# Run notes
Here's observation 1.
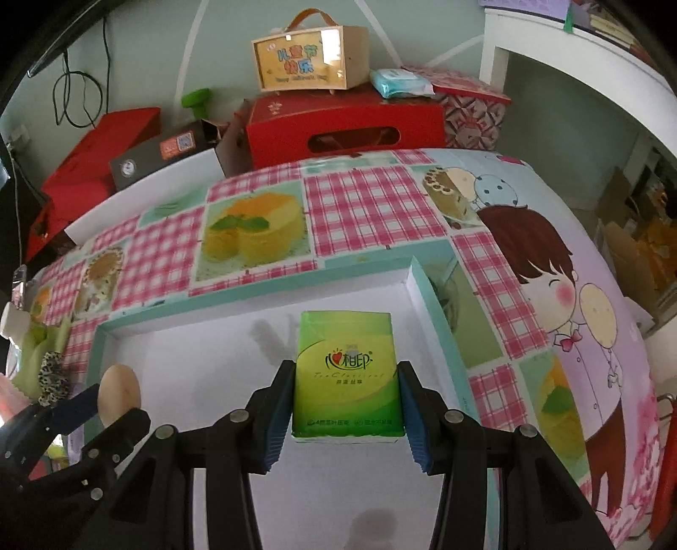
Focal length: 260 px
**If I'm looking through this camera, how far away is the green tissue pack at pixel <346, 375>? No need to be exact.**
The range from the camera to the green tissue pack at pixel <346, 375> is 11 cm.

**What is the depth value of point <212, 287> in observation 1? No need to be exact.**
Along the camera's viewing axis, point <212, 287> in observation 1 is 21 cm out.

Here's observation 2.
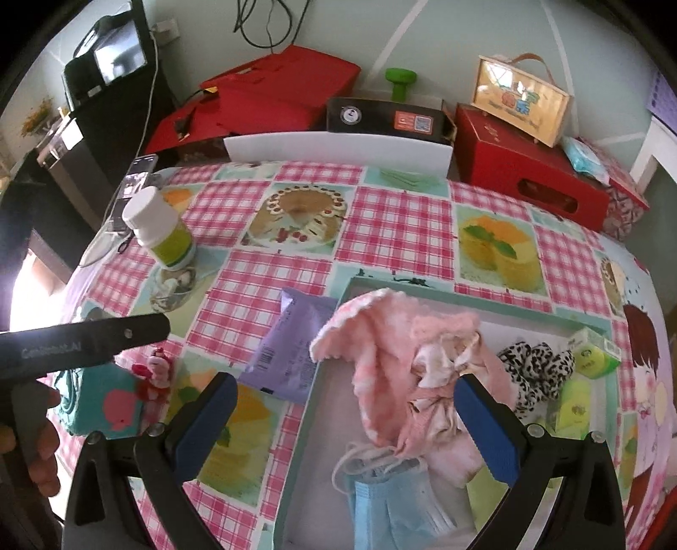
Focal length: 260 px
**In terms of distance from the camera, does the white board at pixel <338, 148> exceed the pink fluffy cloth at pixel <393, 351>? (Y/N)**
Y

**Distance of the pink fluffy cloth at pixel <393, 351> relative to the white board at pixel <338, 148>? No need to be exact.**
The pink fluffy cloth at pixel <393, 351> lies at a distance from the white board at pixel <338, 148> of about 34 cm.

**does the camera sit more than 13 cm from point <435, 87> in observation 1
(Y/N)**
Y

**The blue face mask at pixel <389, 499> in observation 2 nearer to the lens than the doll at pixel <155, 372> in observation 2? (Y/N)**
Y

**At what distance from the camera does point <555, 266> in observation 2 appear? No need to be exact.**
In camera coordinates, point <555, 266> in observation 2 has a depth of 24 cm.

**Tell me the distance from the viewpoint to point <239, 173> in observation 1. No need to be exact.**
Point <239, 173> in observation 1 appears at a camera distance of 38 cm.

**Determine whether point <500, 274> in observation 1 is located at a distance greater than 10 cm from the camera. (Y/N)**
Y

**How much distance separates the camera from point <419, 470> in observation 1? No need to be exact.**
Looking through the camera, point <419, 470> in observation 1 is about 13 cm away.

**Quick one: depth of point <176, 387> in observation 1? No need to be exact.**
The depth of point <176, 387> in observation 1 is 16 cm.

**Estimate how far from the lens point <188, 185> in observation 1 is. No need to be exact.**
The distance from the camera to point <188, 185> in observation 1 comes out to 32 cm.

